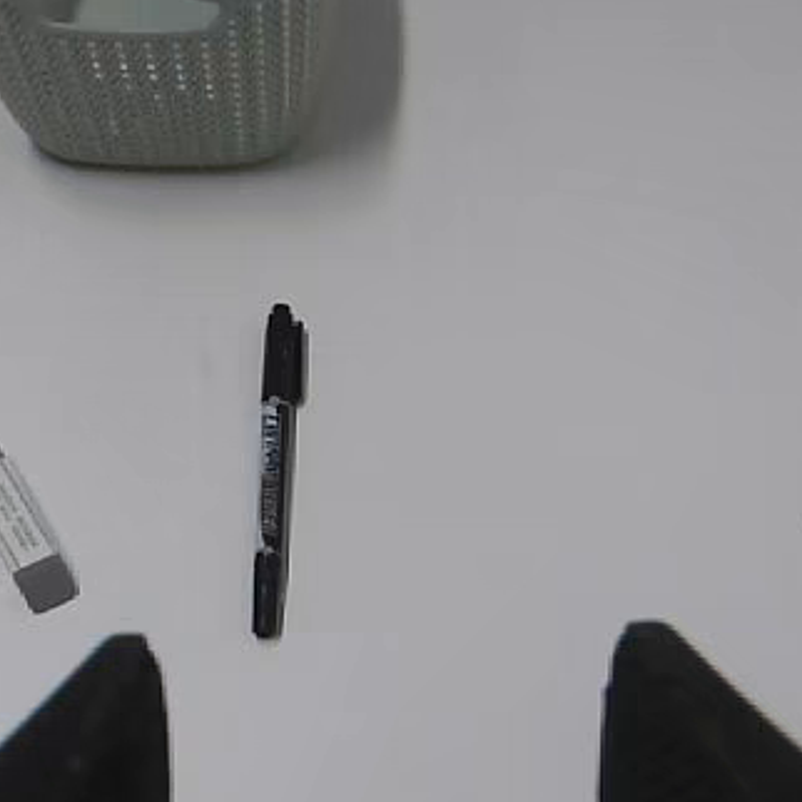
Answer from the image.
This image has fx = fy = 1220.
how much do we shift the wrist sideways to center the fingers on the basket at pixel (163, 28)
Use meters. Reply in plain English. Compared with the fingertips, the basket sits off to the side by 0.079 m left.
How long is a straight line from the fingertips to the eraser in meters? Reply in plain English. The Euclidean distance from the gripper fingertips to the eraser is 0.294 m.
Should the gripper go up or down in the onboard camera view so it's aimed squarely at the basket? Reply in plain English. Going by the hand-eye camera, the hand must shift toward the basket up.
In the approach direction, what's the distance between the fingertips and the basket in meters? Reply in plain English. Along the tool axis, the basket sits beyond the tool tip by 0.392 m.
